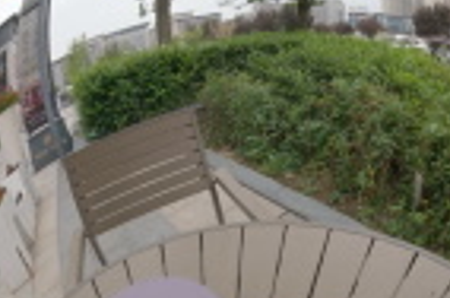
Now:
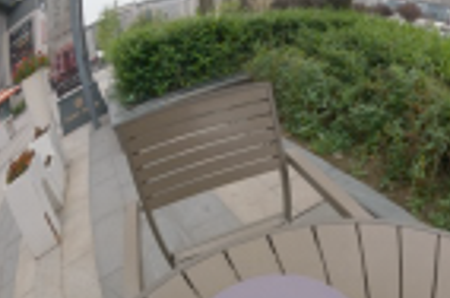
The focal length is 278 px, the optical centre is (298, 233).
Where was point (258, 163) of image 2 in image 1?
[188, 185]
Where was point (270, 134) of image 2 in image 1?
[197, 156]
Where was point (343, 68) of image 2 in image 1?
[291, 87]
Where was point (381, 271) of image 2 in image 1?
[258, 268]
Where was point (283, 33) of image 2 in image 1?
[236, 59]
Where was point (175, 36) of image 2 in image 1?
[132, 69]
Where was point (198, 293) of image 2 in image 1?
[100, 297]
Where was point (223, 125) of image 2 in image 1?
[153, 152]
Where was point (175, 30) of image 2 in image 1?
[132, 63]
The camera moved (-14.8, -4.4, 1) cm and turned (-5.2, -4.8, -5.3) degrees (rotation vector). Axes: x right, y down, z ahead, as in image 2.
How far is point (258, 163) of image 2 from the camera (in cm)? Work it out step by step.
Match in image 1: (188, 185)
Lens distortion: too large to triangulate
Estimated depth ~ 86.9 cm
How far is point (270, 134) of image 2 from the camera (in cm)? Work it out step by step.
Match in image 1: (197, 156)
Lens distortion: too large to triangulate
Estimated depth ~ 85.3 cm
